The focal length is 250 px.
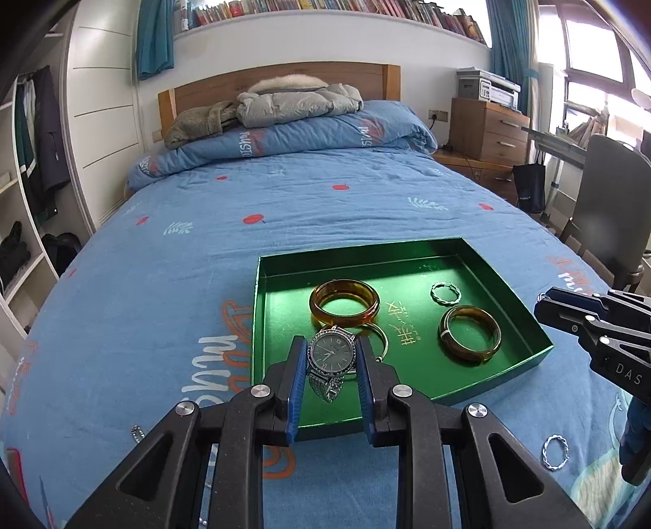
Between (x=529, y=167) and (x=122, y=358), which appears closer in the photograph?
(x=122, y=358)

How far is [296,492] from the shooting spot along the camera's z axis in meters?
0.134

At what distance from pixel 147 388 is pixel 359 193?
1.830 ft

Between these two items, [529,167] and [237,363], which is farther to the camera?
[529,167]

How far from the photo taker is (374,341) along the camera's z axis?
0.793 ft

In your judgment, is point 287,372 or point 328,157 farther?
point 328,157

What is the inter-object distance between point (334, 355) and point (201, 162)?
3.805 ft

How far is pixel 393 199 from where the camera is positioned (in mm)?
546

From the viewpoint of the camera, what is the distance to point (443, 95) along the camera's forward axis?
132.0cm

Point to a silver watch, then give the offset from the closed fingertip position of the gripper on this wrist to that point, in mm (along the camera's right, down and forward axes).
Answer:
(331, 353), offset (0, 0, -20)

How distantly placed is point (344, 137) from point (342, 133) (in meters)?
0.019

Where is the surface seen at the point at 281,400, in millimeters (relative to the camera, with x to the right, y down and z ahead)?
(-15, 38, 69)

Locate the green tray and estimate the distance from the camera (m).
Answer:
[494,293], 0.280 m

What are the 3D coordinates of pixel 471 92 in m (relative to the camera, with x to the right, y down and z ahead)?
(0.952, -1.248, 1.148)

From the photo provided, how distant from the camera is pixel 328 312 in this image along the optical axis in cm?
27.7

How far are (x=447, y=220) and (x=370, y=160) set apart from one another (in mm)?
523

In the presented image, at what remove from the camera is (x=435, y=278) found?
1.049 ft

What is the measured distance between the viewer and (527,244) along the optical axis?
39.7 cm

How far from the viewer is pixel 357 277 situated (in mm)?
322
